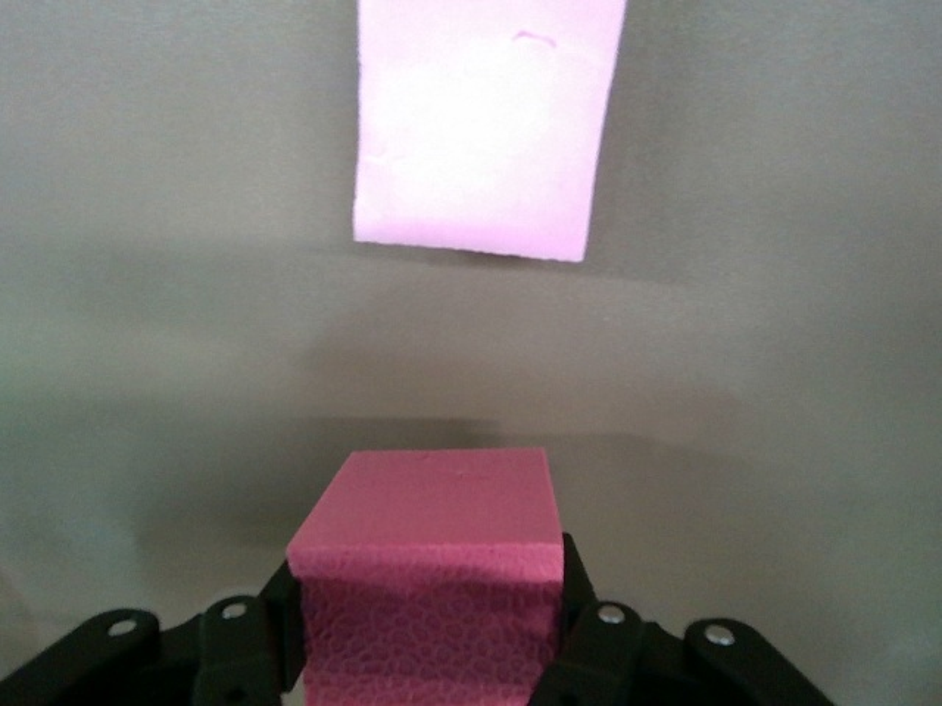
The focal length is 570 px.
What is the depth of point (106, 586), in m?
0.288
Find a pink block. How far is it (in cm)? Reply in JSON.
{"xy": [486, 91], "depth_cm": 12.8}
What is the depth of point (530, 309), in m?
0.203
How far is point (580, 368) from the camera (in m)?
0.208
